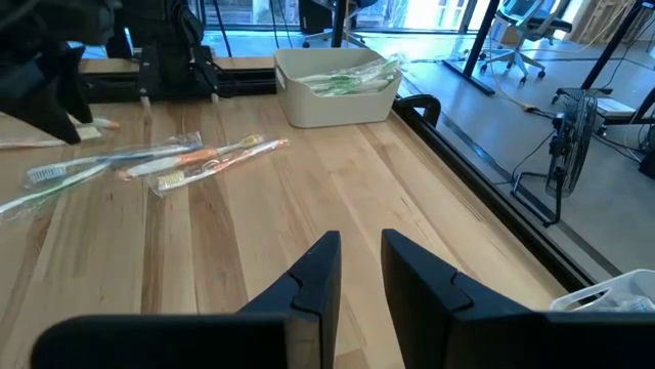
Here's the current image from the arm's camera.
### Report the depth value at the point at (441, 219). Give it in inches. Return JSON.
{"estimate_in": 16}

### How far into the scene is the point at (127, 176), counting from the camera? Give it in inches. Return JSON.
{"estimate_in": 16}

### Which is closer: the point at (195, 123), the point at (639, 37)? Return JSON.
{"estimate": "point at (195, 123)"}

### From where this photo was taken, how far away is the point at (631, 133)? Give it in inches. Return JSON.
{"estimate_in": 99}

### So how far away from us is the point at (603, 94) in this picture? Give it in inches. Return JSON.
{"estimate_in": 114}

